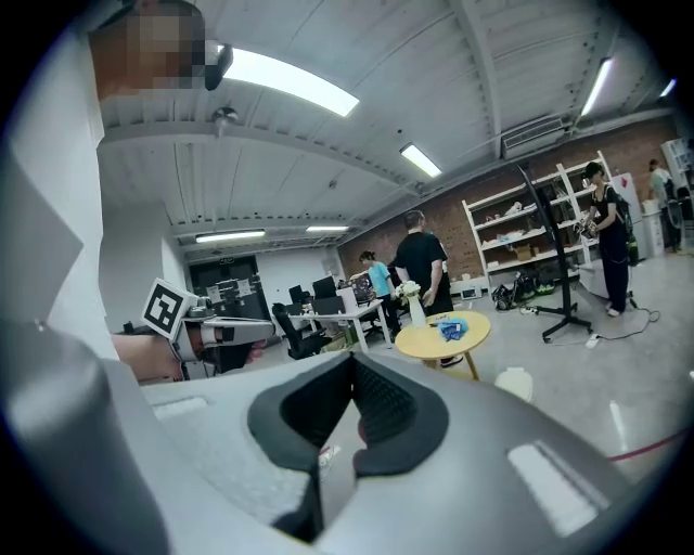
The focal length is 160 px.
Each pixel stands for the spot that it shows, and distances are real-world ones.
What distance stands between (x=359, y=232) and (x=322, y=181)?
9.245 feet

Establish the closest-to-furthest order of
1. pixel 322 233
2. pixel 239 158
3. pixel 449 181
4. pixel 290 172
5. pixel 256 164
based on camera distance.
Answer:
1. pixel 239 158
2. pixel 256 164
3. pixel 290 172
4. pixel 449 181
5. pixel 322 233

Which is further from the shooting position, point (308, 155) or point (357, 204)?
point (357, 204)

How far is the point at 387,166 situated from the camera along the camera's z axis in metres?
2.58

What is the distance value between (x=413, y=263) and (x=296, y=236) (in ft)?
12.07

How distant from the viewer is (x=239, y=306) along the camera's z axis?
3995 mm

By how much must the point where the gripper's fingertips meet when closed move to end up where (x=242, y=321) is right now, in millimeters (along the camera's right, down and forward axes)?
(-173, 28, 129)

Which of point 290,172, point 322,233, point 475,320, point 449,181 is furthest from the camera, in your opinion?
point 322,233

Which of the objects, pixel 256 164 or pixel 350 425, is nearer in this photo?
pixel 350 425

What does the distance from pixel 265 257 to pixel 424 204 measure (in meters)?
4.74

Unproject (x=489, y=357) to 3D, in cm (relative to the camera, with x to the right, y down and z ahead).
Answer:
(142.1, 87.6, 128.4)

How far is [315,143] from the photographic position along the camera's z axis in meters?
1.69

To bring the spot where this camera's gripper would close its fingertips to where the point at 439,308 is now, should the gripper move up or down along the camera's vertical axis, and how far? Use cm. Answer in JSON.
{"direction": "down", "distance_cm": 28.4}

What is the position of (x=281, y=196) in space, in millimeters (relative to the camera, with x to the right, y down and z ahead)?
(-1228, -1324, 2588)

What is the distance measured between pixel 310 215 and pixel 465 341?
12.435 feet

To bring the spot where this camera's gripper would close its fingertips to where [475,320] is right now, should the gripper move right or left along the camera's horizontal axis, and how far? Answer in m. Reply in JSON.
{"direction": "right", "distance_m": 0.783}

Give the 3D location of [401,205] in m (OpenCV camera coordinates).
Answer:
(1.356, -1.823, 4.173)

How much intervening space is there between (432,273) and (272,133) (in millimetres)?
2108

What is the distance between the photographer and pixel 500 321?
1.79m

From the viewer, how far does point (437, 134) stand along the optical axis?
1.90 m

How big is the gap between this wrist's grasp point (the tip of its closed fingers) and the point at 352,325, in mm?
2931

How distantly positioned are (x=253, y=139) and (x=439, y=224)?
394.9 cm

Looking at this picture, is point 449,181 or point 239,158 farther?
point 449,181

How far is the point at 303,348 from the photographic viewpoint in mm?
1983

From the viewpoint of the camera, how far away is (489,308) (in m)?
2.30

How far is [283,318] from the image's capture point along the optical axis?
2.09 m

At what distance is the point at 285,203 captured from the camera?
2841mm
